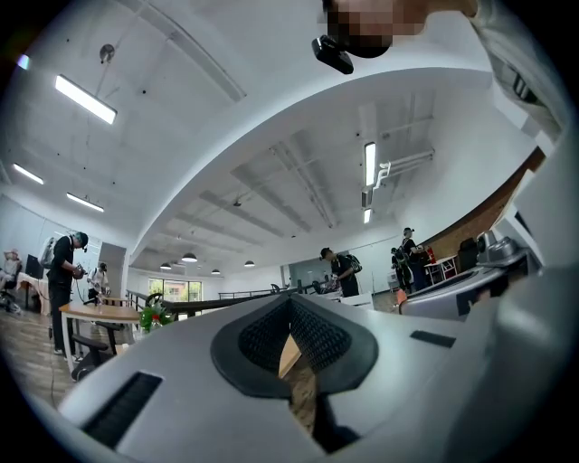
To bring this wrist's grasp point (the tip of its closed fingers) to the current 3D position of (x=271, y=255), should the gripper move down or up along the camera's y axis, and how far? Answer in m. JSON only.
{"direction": "down", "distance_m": 1.297}

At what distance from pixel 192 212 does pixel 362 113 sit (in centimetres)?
524.5

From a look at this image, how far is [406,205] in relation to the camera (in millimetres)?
3993

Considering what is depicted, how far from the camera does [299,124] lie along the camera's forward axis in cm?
88.1

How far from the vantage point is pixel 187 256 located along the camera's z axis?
374.6cm

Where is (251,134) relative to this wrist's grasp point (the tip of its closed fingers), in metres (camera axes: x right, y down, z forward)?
(-0.293, -0.774, 0.779)

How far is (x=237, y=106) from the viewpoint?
1.426m

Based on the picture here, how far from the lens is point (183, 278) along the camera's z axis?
577.0 cm

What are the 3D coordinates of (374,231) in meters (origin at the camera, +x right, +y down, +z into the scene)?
(3.818, 0.104, 5.482)

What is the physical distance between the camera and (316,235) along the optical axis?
6.496 metres

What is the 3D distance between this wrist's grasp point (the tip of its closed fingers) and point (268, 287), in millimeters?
7134

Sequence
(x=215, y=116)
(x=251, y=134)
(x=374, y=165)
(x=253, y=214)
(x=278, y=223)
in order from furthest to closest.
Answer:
(x=278, y=223)
(x=253, y=214)
(x=374, y=165)
(x=215, y=116)
(x=251, y=134)

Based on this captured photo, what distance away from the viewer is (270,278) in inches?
262.94

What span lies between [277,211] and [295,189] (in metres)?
1.277

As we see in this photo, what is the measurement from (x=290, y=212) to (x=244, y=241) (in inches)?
120.93

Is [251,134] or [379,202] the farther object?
[379,202]

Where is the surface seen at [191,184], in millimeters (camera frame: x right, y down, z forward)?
(-1014, -476, 1207)

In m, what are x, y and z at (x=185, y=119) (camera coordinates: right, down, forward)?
(-1.745, -1.867, 1.603)

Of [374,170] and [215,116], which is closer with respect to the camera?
[215,116]

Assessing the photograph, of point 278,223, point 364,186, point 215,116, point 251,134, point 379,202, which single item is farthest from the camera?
point 278,223

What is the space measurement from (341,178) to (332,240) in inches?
133.56

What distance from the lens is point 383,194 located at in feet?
10.924

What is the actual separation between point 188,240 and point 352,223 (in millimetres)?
7343

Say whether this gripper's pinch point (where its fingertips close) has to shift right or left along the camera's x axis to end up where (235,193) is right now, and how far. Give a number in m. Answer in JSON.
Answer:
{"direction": "left", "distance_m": 1.518}

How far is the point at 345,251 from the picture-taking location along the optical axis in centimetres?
577.6

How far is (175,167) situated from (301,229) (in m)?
5.080

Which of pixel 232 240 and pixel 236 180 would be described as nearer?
pixel 236 180
